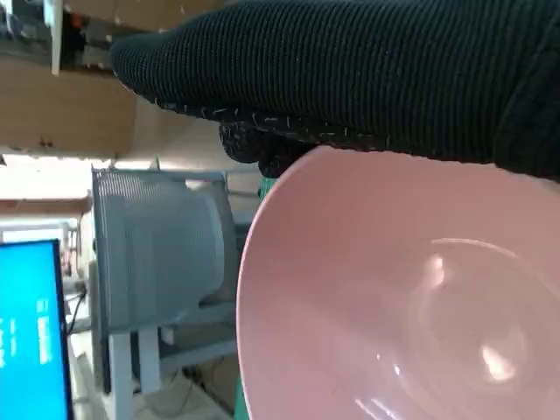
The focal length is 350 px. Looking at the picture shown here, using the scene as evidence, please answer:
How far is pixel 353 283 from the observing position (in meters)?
0.150

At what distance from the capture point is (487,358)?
0.420ft

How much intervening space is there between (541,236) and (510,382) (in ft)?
0.182

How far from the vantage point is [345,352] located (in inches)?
6.08

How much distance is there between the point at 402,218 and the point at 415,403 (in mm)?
78

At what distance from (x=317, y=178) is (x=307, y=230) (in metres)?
0.028

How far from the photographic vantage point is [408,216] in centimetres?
12.9

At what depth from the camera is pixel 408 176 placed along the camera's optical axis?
11.5cm

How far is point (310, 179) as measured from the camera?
4.56 inches

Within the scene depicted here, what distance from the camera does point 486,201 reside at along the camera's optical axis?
10.8 cm

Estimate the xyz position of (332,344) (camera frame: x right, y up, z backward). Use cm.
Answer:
(2.3, -5.9, -15.4)

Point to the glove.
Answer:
(350, 79)

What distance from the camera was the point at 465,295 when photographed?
133 millimetres

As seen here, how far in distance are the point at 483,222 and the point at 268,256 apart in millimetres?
77

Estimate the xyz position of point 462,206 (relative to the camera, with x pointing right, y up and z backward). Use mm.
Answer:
(60, 1, -115)
